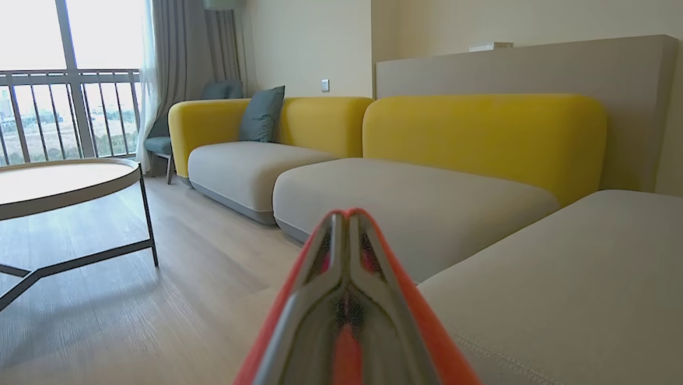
Where along the depth axis is the spot at (29,229), counting from the camera? 2.11m.
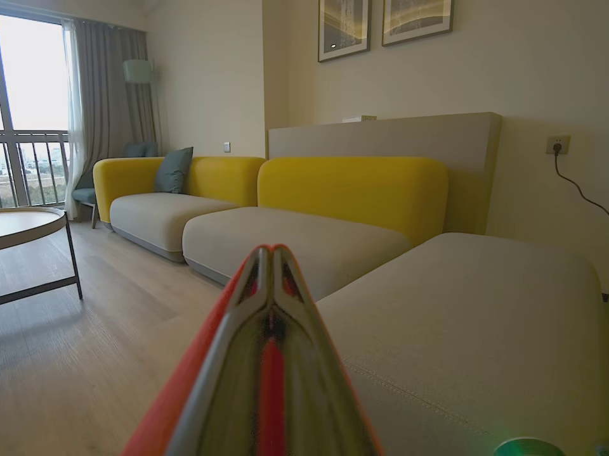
Where along the depth axis is the spot at (235,94), counting from the camera? 2.58m.
